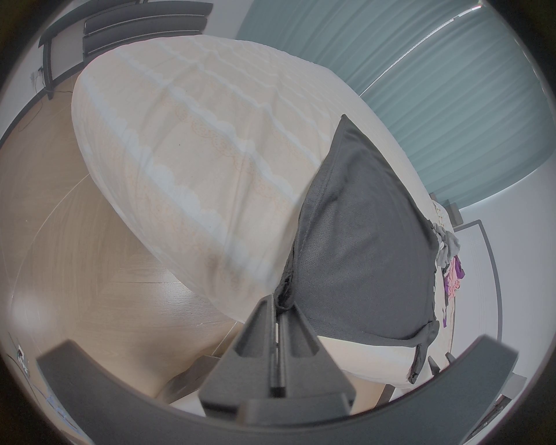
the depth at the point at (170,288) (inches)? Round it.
15 in
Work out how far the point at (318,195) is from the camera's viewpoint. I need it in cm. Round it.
16 cm
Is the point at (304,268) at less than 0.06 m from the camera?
No
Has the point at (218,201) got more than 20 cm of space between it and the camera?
No
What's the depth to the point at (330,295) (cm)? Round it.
14 cm
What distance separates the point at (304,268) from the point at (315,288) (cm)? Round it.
2 cm
